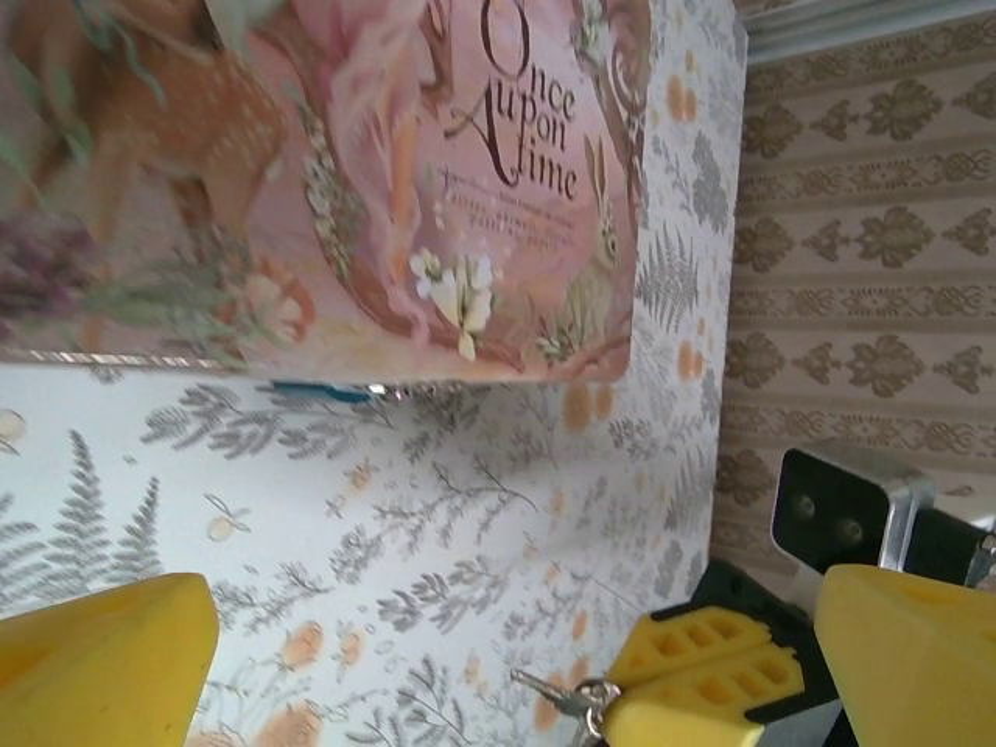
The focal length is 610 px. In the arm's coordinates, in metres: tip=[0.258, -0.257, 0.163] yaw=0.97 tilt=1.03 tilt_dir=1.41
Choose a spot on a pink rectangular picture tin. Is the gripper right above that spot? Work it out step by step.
Pink rectangular picture tin: at (327, 190)
Going straight down, the gripper lands at: (95, 476)
Error right in the image ≈ 0.018 m
Error up in the image ≈ 0.073 m
Image right, in the arm's axes = (cos(yaw), sin(yaw)) = (cos(0.97), sin(0.97)) = (0.565, 0.825)
Image up, in the arm's axes = (-sin(yaw), cos(yaw)) = (-0.825, 0.565)
Move = error right × image right + error up × image up = 0.018 × (0.565, 0.825) + 0.073 × (-0.825, 0.565) = (-0.050, 0.056) m
Target = tip + move = (0.258, -0.257) + (-0.050, 0.056) = (0.208, -0.201) m
Length of the move = √((-0.050)² + 0.056²) = 0.075 m
Lined up (within 0.02 m)? 0.075 ≥ 0.02, so no
